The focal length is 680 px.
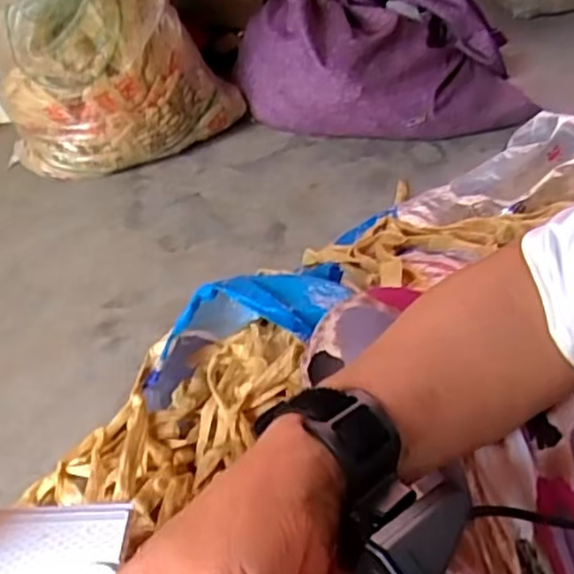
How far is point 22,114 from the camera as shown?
1.22m

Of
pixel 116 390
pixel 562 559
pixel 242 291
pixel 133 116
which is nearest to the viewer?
pixel 562 559

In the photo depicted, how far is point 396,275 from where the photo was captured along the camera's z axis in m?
0.76

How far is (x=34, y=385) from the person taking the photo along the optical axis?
0.94 m

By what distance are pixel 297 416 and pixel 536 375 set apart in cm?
13.4

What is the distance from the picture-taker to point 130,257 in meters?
1.11

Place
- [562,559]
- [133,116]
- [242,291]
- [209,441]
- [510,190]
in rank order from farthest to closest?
[133,116], [510,190], [209,441], [242,291], [562,559]

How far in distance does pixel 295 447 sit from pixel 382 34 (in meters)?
1.20

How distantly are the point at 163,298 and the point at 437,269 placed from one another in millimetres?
430

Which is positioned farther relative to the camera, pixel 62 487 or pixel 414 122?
pixel 414 122

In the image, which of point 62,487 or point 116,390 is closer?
point 62,487

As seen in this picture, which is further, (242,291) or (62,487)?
(62,487)

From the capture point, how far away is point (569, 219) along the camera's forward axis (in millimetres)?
343

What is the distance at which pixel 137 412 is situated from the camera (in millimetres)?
772

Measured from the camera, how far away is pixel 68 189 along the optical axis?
4.257 ft

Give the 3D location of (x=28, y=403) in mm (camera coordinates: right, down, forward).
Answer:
(-342, 153, 920)

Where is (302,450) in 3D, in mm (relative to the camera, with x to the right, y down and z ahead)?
(6, 65, 274)

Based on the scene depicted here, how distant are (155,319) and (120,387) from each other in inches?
4.68

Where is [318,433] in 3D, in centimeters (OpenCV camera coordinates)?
(1.3, 6.0, 28.0)

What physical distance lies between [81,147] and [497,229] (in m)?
0.76

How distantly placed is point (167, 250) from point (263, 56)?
0.45 m

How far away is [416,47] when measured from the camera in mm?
1350

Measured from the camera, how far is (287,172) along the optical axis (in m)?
1.31
